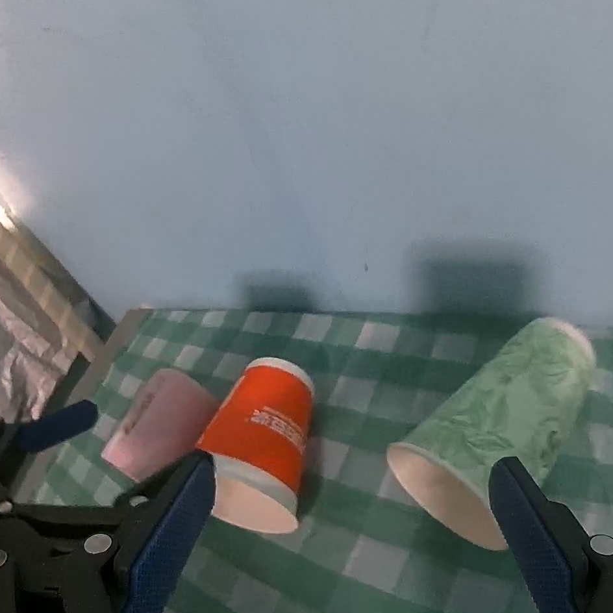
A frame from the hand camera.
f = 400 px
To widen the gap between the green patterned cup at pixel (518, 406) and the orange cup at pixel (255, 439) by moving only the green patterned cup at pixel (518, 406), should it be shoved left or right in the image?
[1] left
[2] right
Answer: 2
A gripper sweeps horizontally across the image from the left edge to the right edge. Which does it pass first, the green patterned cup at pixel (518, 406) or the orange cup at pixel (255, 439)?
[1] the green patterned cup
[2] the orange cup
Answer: 2
